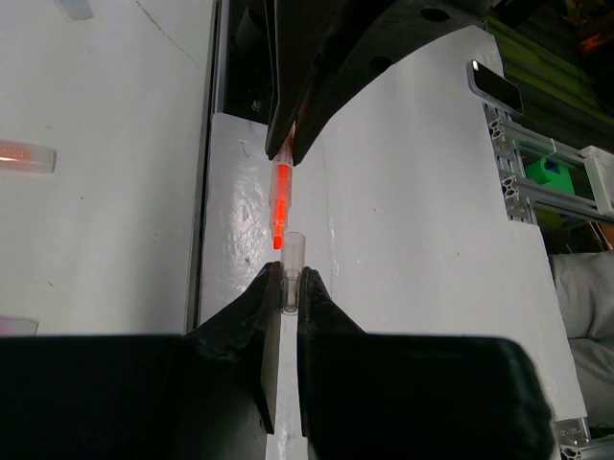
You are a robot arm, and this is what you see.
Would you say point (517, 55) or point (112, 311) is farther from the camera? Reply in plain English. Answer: Point (517, 55), by depth.
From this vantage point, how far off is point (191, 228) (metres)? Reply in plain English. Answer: About 0.376 m from the camera.
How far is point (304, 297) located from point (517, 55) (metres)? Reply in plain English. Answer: Somewhere around 3.596 m.
